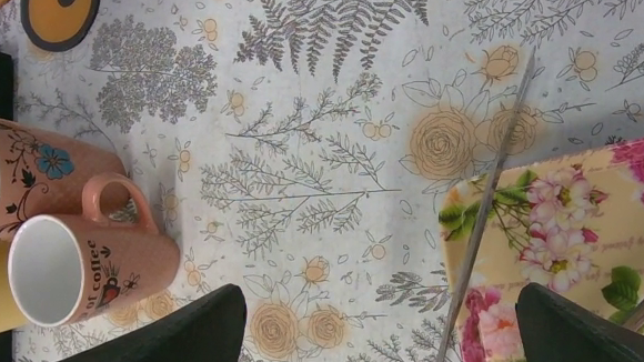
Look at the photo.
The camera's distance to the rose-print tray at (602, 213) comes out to 25.6 cm.
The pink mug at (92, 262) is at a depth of 28.6 cm.
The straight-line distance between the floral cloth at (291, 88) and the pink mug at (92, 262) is 16.6 cm.
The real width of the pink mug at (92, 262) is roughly 6.8 cm.
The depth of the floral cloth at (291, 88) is 32.4 cm.
